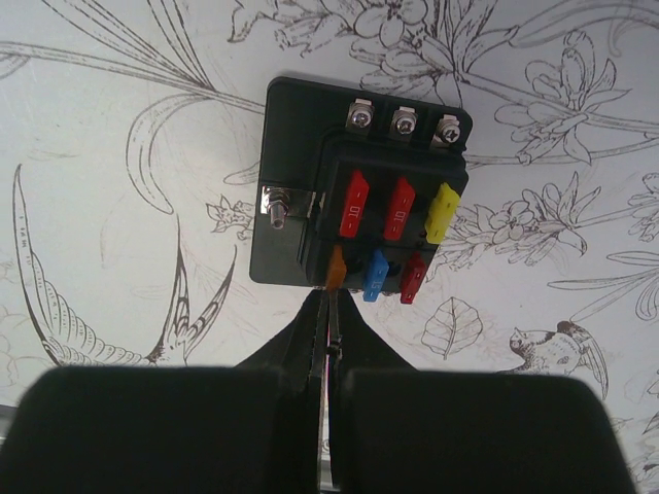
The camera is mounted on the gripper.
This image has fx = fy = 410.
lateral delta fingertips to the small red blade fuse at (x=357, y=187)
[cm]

right 1.3 centimetres

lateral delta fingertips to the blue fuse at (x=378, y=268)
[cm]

right 2.2 centimetres

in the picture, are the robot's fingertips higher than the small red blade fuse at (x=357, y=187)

no

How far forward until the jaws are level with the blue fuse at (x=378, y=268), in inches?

roughly 0.2 inches

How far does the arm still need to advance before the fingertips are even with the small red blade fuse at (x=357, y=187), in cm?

roughly 1.4 centimetres

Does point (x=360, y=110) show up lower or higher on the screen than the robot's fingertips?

higher

